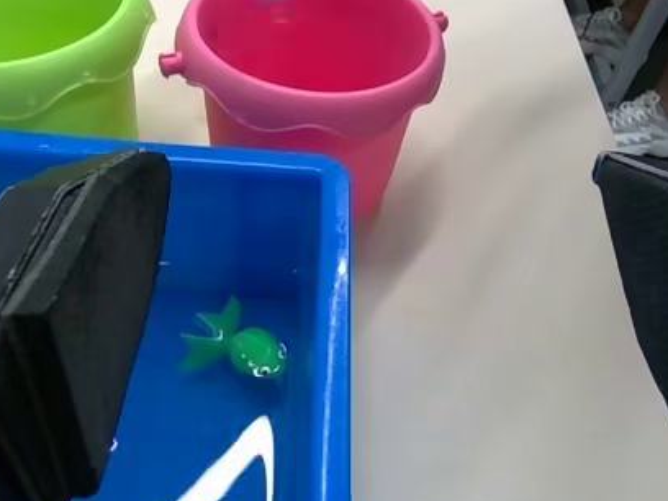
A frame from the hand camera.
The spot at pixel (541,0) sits 0.515 m from the camera.
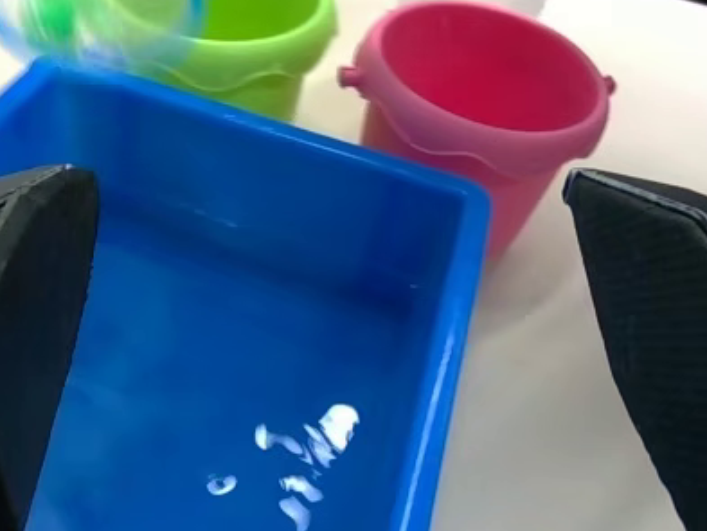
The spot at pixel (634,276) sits 0.085 m from the camera.
